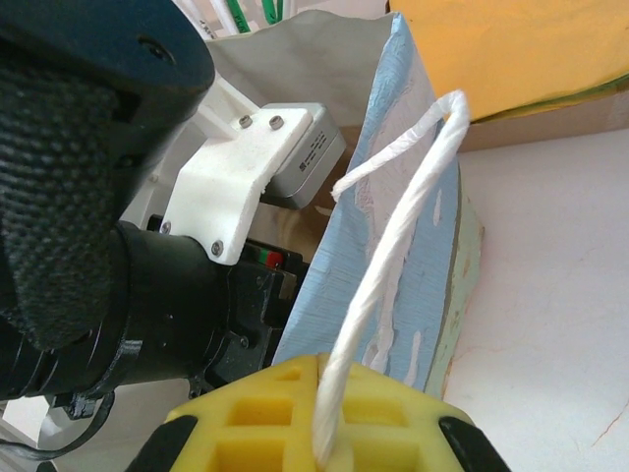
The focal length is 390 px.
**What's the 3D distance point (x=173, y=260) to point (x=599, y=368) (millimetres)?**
About 323 millimetres.

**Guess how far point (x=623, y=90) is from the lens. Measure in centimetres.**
About 29.0 centimetres.

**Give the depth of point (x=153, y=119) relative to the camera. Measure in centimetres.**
About 6.5 centimetres.

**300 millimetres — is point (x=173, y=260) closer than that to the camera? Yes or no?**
Yes.

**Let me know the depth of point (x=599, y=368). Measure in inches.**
About 11.4 inches.

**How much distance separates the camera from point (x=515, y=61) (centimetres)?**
About 33.8 centimetres.

